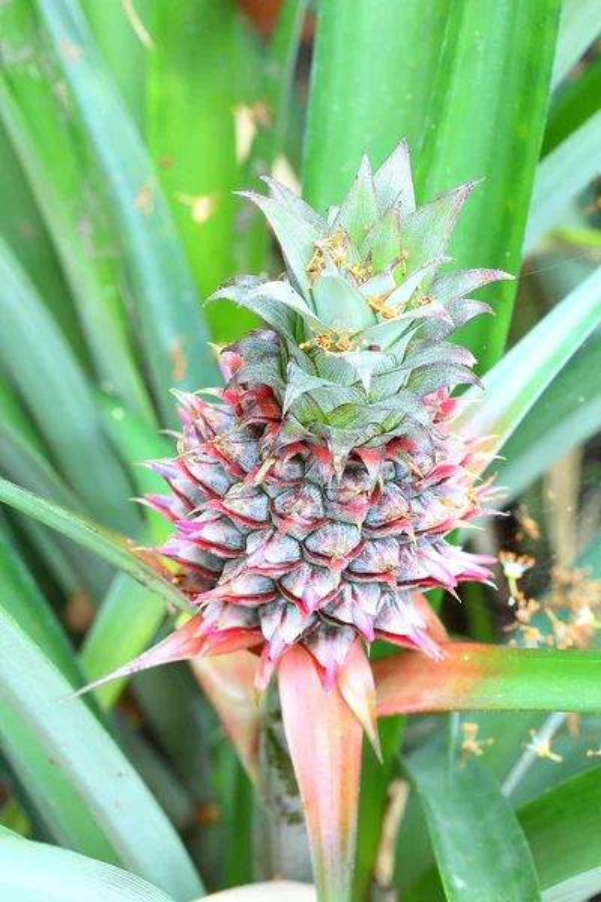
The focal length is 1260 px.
> I'm about to grab the pineapple. How wide is it?
0.096 meters.
> Does a 0.12 meters opening suffice to grasp the pineapple crown across its width?
Yes.
> Can u tell how long the pineapple is
0.167 meters.
